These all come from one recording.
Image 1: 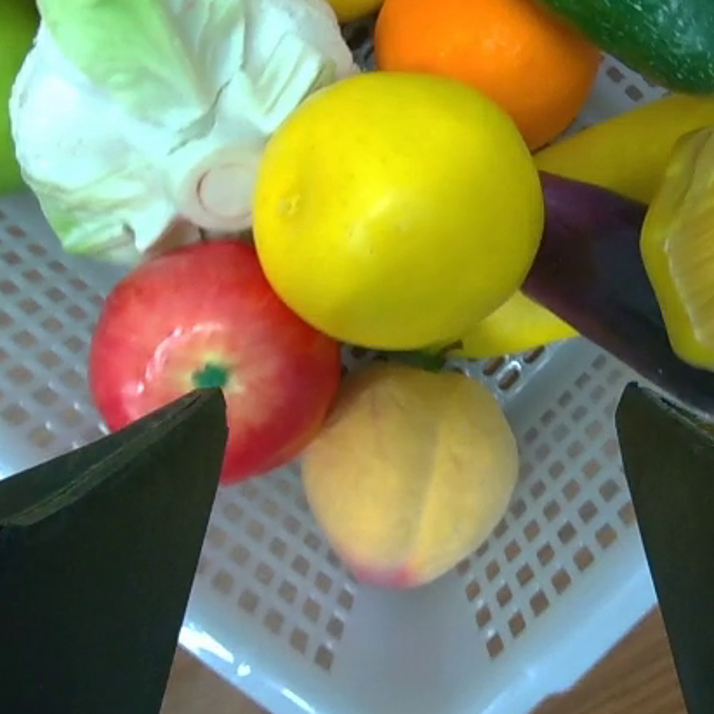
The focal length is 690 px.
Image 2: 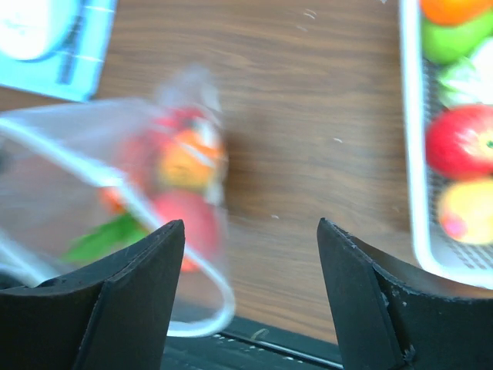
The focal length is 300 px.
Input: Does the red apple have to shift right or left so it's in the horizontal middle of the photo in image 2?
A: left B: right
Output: A
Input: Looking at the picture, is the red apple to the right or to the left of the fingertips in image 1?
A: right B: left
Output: B
